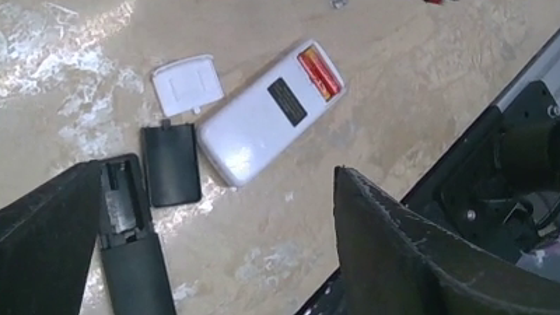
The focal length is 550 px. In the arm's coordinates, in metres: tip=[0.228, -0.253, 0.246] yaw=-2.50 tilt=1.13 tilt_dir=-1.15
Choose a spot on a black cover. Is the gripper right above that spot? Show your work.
Black cover: at (170, 164)
Where the gripper would land: (75, 199)
Offset right in the picture ≈ 0.062 m
Offset up in the picture ≈ 0.025 m
Picture right, in the arm's axes = (cos(yaw), sin(yaw)) = (cos(-2.50), sin(-2.50)) = (-0.801, -0.598)
Picture up, in the arm's axes = (-sin(yaw), cos(yaw)) = (0.598, -0.801)
Move = offset right · picture right + offset up · picture up = 0.062 · (-0.801, -0.598) + 0.025 · (0.598, -0.801) = (-0.035, -0.057) m
Goal = tip + move = (0.228, -0.253) + (-0.035, -0.057) = (0.193, -0.310) m
Length of the move = √((-0.035)² + (-0.057)²) = 0.067 m
Lined up (within 0.02 m)? 0.067 ≥ 0.02, so no
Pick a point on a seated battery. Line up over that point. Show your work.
Seated battery: at (317, 73)
Where the gripper would land: (75, 199)
Offset right in the picture ≈ 0.180 m
Offset up in the picture ≈ 0.102 m
Picture right, in the arm's axes = (cos(yaw), sin(yaw)) = (cos(-2.50), sin(-2.50)) = (-0.801, -0.598)
Picture up, in the arm's axes = (-sin(yaw), cos(yaw)) = (0.598, -0.801)
Move = offset right · picture right + offset up · picture up = 0.180 · (-0.801, -0.598) + 0.102 · (0.598, -0.801) = (-0.083, -0.189) m
Goal = tip + move = (0.228, -0.253) + (-0.083, -0.189) = (0.145, -0.442) m
Length of the move = √((-0.083)² + (-0.189)²) = 0.206 m
Lined up to begin with (within 0.02 m)? 0.206 ≥ 0.02, so no
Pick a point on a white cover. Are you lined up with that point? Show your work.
White cover: at (185, 84)
Where the gripper would land: (75, 199)
Offset right in the picture ≈ 0.072 m
Offset up in the picture ≈ 0.083 m
Picture right, in the arm's axes = (cos(yaw), sin(yaw)) = (cos(-2.50), sin(-2.50)) = (-0.801, -0.598)
Picture up, in the arm's axes = (-sin(yaw), cos(yaw)) = (0.598, -0.801)
Move = offset right · picture right + offset up · picture up = 0.072 · (-0.801, -0.598) + 0.083 · (0.598, -0.801) = (-0.008, -0.110) m
Goal = tip + move = (0.228, -0.253) + (-0.008, -0.110) = (0.220, -0.363) m
Length of the move = √((-0.008)² + (-0.110)²) = 0.110 m
Lined up (within 0.02 m)? 0.110 ≥ 0.02, so no
